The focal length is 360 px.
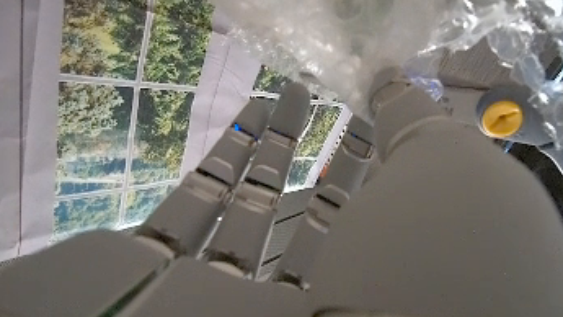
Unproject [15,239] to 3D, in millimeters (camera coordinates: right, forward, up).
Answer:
(-430, 677, -129)

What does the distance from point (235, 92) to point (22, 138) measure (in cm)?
38.4

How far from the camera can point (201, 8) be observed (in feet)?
2.344

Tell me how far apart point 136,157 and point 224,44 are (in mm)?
267

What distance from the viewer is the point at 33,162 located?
0.646 metres

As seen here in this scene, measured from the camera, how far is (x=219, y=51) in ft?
2.557

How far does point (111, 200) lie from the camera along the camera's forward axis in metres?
0.765

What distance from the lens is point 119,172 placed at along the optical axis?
752 millimetres

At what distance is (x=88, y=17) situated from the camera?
610mm

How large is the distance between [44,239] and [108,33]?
13.81 inches

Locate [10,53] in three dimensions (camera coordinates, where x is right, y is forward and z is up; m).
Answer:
(-0.353, 0.572, 0.126)

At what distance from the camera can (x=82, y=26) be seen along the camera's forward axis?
0.611 meters

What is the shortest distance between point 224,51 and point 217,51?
17mm

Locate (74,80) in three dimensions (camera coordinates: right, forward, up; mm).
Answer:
(-308, 634, 105)

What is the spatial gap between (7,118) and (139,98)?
7.26 inches

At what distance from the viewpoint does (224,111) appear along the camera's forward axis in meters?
0.862

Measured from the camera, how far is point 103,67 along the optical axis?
25.68 inches
